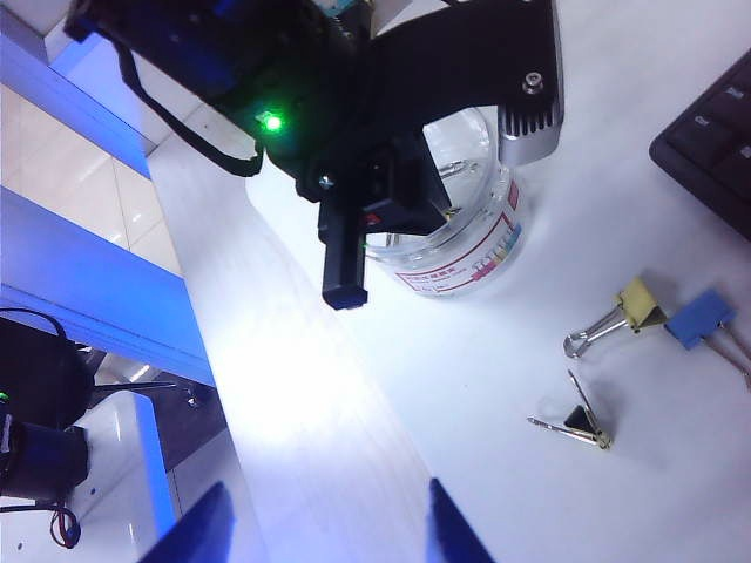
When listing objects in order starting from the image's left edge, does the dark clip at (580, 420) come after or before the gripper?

after

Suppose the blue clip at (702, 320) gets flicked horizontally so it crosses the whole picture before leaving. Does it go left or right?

left

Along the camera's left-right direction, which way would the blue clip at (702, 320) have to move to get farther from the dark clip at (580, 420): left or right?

right

